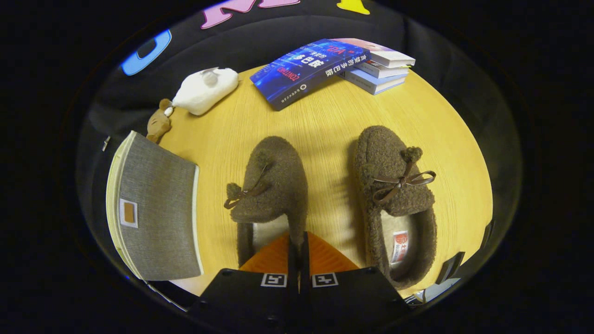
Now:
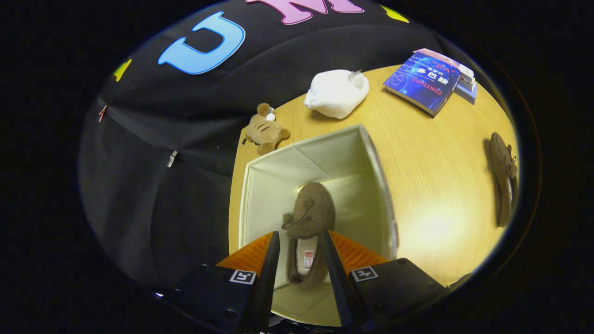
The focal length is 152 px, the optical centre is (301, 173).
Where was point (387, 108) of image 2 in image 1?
[239, 102]
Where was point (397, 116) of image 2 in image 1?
[240, 111]
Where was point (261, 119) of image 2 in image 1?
[159, 113]
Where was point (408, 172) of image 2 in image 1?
[219, 169]
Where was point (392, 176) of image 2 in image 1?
[205, 172]
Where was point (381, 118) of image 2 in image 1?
[226, 113]
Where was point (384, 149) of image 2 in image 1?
[211, 145]
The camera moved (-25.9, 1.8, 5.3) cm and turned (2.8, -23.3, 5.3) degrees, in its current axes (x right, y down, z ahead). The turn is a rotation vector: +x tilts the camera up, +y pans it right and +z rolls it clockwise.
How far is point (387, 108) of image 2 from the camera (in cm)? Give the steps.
Match in image 1: (239, 102)
Lens distortion: too large to triangulate
Depth by eye ≈ 32.1 cm
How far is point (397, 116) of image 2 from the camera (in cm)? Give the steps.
Match in image 1: (240, 111)
Lens distortion: too large to triangulate
Depth by eye ≈ 29.9 cm
